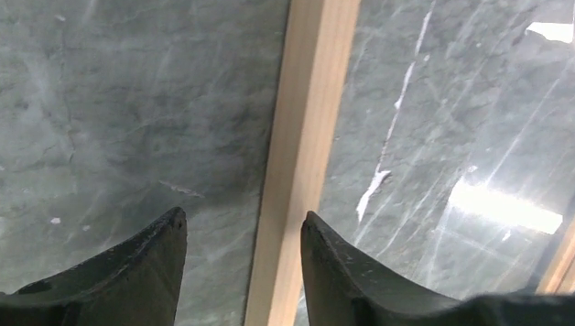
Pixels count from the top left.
### From the camera, how far is the spot at pixel x=113, y=26?
11.8 centimeters

### What is the direct line distance between the spot at pixel x=102, y=184 and the spot at pixel x=56, y=214?
1.9 centimeters

### Quick check: how far is the spot at pixel x=128, y=38 from the spot at pixel x=477, y=76?
18.2 centimeters

### Would you say the spot at pixel x=477, y=76 or the spot at pixel x=104, y=194 is farther from the camera?
The spot at pixel x=477, y=76

### Depth of the spot at pixel x=56, y=214 from the viewer?
13.2 centimeters

### In this picture, how far from the camera is the spot at pixel x=128, y=38?
12.2 centimeters

### How far into the scene is the spot at pixel x=102, y=184, counting from the camera?
13.7 centimeters

